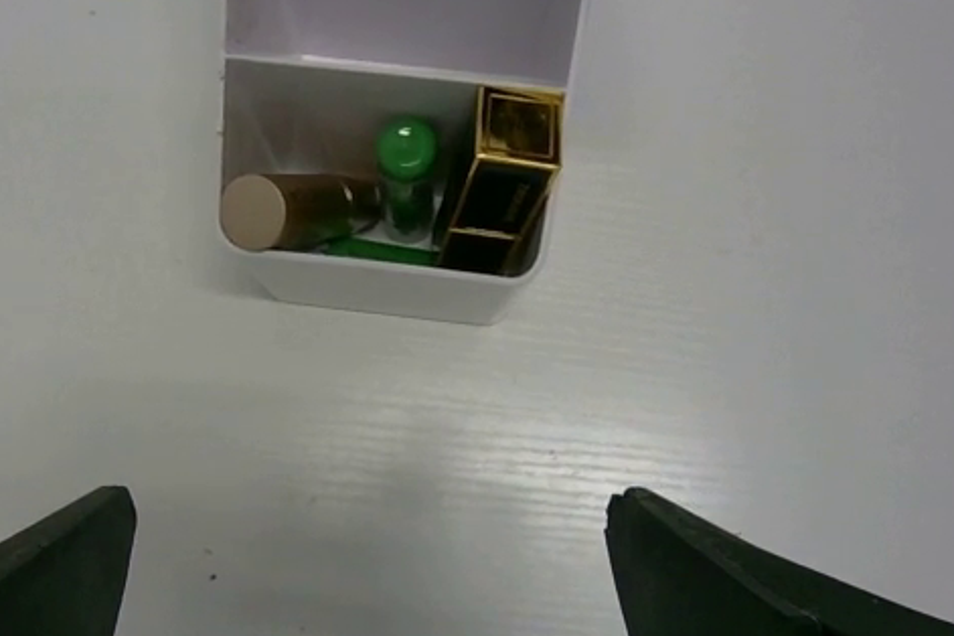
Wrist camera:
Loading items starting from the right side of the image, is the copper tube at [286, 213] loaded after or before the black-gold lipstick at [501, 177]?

after

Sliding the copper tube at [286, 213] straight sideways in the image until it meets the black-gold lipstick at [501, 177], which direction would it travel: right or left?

right

